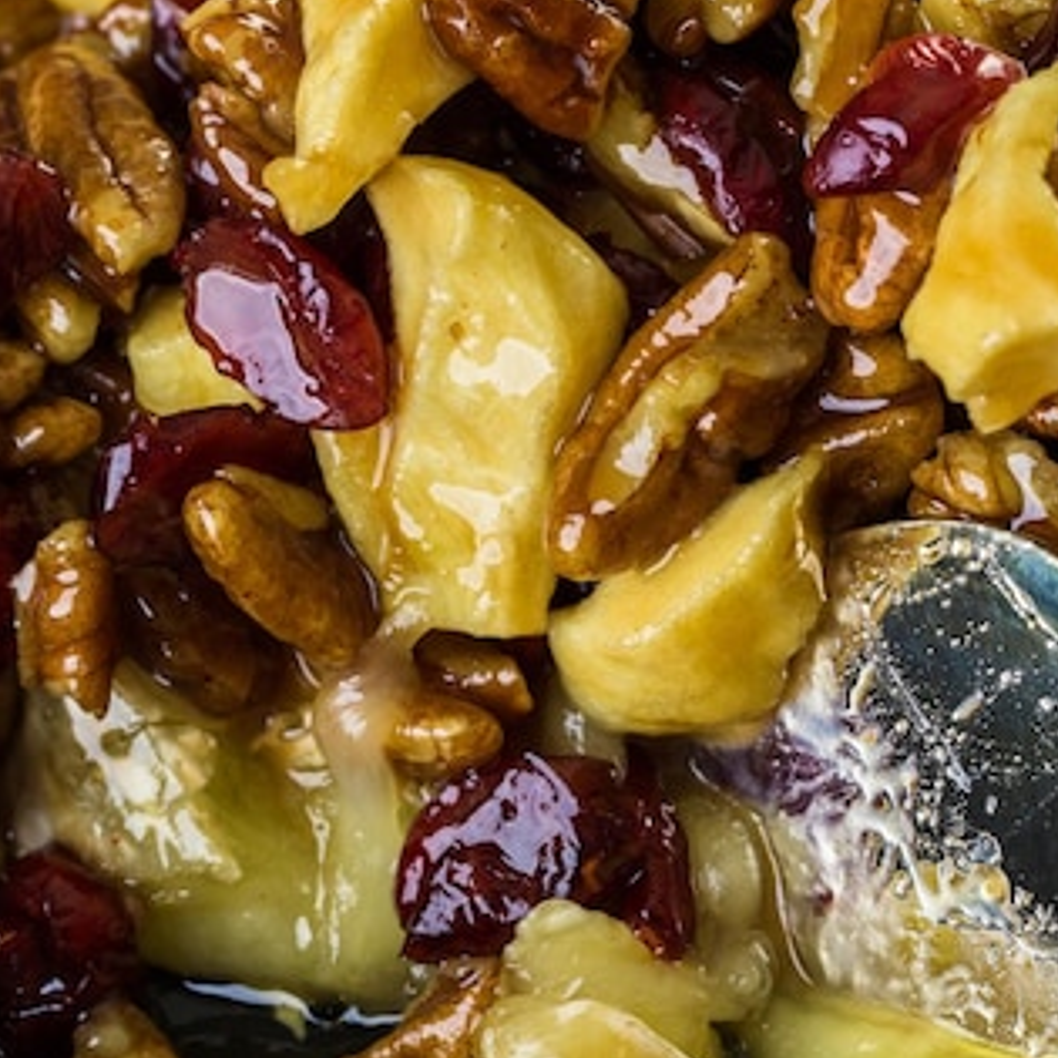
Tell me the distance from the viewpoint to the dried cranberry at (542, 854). 263 millimetres
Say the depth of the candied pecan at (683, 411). 260 millimetres
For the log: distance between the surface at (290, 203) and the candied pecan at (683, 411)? 31 millimetres
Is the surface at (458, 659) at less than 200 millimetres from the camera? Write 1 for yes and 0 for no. 0
